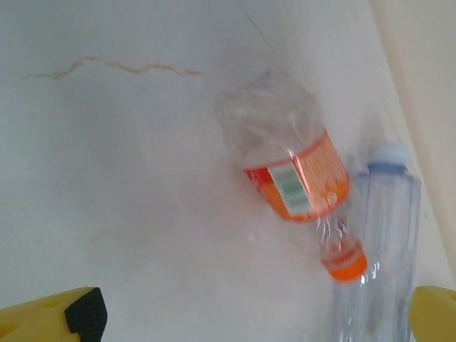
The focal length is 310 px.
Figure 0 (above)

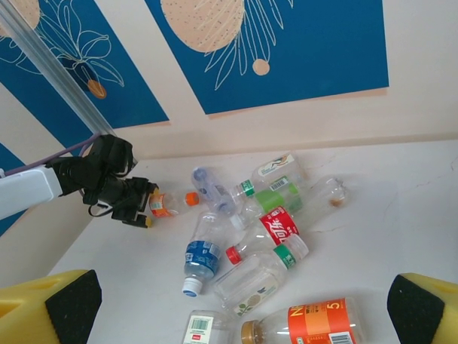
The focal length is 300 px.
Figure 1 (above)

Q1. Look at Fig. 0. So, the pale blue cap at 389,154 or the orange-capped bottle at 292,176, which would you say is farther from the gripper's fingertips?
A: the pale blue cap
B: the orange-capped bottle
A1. A

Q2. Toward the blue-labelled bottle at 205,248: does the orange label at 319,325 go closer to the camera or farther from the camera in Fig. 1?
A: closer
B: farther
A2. B

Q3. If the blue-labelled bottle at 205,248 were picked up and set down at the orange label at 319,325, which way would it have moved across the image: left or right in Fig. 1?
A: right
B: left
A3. A

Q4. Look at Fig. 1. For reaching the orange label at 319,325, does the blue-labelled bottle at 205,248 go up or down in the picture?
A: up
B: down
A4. B

